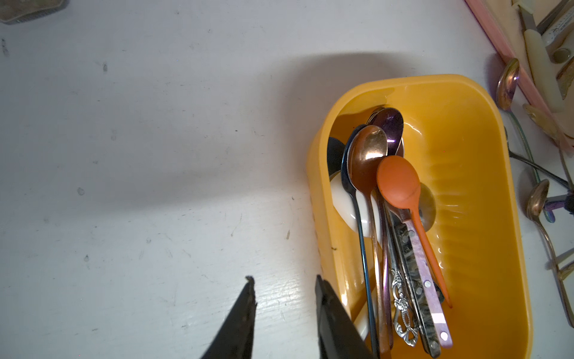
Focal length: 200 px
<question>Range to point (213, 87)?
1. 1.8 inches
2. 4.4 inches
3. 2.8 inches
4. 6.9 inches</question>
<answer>4.</answer>
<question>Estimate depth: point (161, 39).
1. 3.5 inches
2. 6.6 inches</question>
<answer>2.</answer>
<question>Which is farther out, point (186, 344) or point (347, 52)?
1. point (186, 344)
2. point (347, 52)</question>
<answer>2.</answer>
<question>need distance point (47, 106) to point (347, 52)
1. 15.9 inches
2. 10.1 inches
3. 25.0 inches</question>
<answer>2.</answer>
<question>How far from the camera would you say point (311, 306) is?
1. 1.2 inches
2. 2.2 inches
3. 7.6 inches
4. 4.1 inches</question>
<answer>3.</answer>
